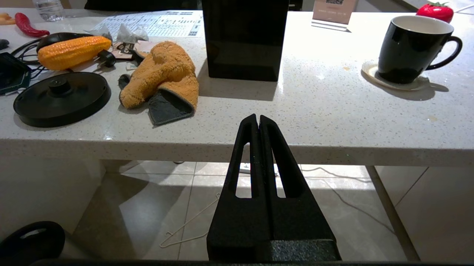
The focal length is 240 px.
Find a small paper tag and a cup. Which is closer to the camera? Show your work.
Small paper tag: at (331, 10), depth ≈ 65.0 cm
Cup: at (419, 34), depth ≈ 37.8 cm
Compare the depths: 37.8 < 65.0
Answer: cup
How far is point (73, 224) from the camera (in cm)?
114.6
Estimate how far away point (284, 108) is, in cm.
39.3
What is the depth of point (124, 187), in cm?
133.1
